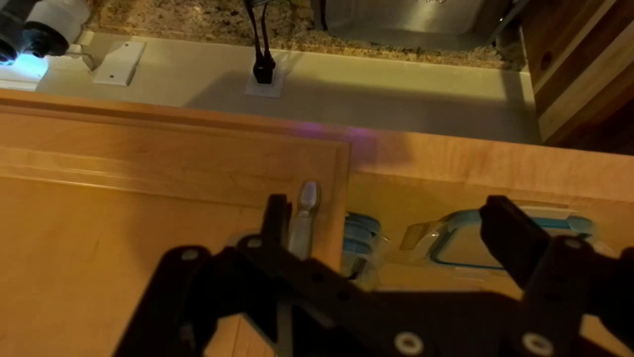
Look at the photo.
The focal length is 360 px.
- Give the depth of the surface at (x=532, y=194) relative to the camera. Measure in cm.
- 27.5 centimeters
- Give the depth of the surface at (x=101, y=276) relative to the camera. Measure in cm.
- 23.2 centimeters
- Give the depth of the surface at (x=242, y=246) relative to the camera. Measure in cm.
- 11.2 centimeters
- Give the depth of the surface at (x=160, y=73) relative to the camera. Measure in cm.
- 71.4 centimeters
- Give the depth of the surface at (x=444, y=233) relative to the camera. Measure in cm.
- 36.0 centimeters
